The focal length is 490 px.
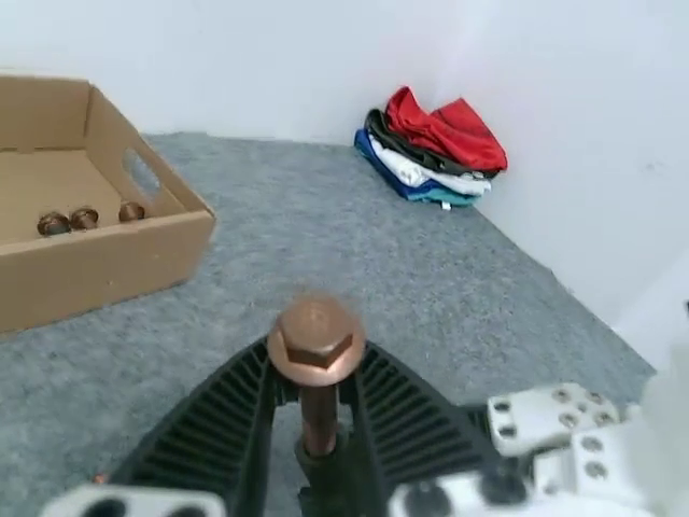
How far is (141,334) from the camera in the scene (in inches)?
13.09

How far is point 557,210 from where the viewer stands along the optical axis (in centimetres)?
68.1

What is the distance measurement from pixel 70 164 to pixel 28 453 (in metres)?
0.273

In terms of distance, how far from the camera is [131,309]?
1.128 ft

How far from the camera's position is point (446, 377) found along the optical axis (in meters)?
0.440

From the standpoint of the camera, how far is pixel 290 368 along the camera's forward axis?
10.9cm

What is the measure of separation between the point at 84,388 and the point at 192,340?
75mm

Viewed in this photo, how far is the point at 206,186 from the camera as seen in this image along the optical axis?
48.1 cm

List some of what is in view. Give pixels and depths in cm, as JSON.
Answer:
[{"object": "copper bolt", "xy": [313, 343], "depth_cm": 10.6}]

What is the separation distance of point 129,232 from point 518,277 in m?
0.499

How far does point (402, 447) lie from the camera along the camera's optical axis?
84 mm

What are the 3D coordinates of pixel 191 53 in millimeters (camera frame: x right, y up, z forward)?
(-156, 217, 536)

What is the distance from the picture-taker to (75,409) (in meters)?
0.278

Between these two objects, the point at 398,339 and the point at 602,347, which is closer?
the point at 398,339

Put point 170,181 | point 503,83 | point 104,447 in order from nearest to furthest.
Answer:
point 104,447 < point 170,181 < point 503,83

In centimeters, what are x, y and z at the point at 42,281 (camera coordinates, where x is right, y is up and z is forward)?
(-16.9, -1.7, 28.6)

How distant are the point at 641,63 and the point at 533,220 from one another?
231 mm
